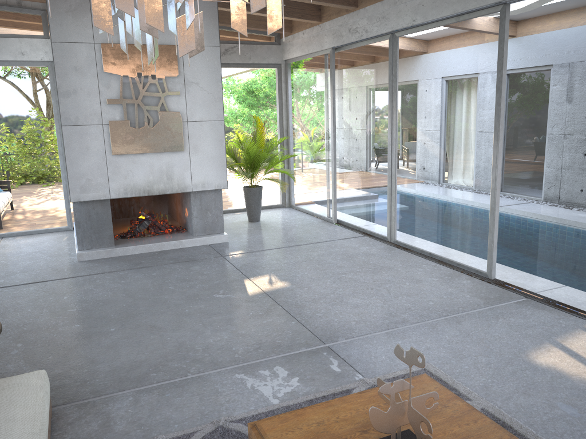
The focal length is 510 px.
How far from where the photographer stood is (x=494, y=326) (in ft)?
13.8

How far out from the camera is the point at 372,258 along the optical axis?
6238 mm

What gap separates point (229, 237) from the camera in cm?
754

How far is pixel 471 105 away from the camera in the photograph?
534cm

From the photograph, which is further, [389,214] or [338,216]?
[338,216]

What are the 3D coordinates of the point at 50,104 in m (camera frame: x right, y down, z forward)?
(-3.80, -1.81, 7.96)

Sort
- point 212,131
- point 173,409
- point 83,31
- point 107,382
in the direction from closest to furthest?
point 173,409 < point 107,382 < point 83,31 < point 212,131

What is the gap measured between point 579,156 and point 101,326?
8.16 meters

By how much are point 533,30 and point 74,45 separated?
798 cm

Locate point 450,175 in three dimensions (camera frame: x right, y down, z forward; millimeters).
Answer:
(1781, -496, 5753)

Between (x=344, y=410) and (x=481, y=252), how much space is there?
11.5 feet

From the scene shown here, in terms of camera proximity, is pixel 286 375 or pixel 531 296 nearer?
pixel 286 375

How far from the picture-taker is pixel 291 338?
4096mm

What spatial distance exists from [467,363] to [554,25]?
7808mm

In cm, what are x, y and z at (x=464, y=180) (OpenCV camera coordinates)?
(187, -42, 555)

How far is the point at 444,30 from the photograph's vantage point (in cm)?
557

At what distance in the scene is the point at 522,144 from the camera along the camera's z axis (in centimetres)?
990

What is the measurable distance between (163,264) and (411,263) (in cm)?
301

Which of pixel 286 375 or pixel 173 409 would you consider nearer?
pixel 173 409

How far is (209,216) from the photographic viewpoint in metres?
7.23

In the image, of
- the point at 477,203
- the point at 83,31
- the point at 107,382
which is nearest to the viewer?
the point at 107,382

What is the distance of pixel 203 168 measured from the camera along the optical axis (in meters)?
6.95

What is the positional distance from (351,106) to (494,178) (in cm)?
295
